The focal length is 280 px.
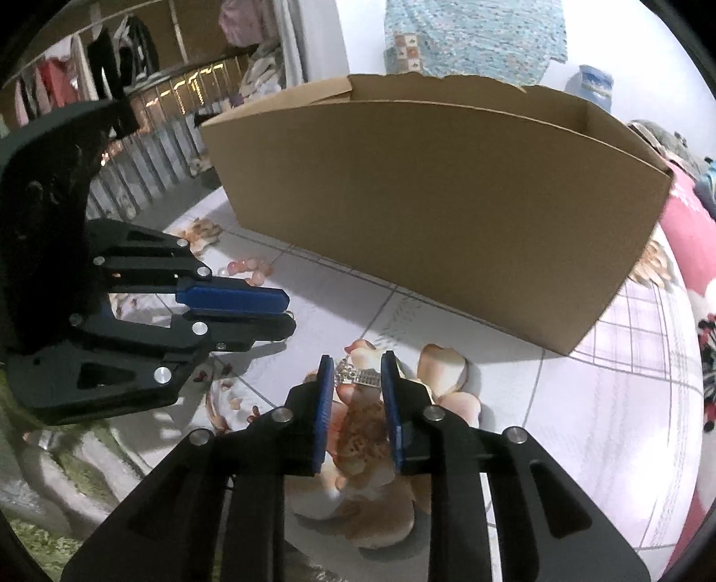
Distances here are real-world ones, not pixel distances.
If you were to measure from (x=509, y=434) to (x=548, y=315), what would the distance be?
0.07 meters

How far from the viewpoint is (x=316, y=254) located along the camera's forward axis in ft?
0.68

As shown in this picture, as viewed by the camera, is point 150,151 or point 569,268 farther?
point 150,151

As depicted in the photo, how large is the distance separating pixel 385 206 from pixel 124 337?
13.1 centimetres

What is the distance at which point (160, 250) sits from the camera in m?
0.12

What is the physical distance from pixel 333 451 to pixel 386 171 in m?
0.13

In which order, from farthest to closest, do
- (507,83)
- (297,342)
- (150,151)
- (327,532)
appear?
(150,151) > (507,83) > (297,342) > (327,532)

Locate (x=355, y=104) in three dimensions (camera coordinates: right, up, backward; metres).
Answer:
(0.000, 0.077, -0.092)

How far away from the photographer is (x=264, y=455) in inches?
2.40

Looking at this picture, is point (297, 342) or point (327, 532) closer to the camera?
point (327, 532)

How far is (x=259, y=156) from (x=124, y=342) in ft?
0.45

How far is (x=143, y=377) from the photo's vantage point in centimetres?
7.6

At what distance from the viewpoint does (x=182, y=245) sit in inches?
5.21

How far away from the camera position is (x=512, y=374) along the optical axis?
123 mm

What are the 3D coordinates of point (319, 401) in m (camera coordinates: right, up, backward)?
(-0.012, -0.035, -0.086)

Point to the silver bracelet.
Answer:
(358, 377)

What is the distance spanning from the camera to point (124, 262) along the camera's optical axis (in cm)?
10.5

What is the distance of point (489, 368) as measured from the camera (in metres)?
0.13
